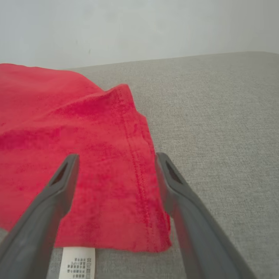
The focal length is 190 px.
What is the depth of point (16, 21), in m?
0.531
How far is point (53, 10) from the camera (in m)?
0.514
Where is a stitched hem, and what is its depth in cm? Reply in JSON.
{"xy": [139, 174], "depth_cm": 17.0}
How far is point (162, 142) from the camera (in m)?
0.203
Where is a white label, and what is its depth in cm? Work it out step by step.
Location: (77, 263)
Edges: (60, 262), (95, 262)
Apparent size = 95 - 60 = 35 px
Physical size: about 2.5 cm
Distance from the camera = focal length * physical size / apparent size = 190 * 2.5 / 35 = 13.6 cm
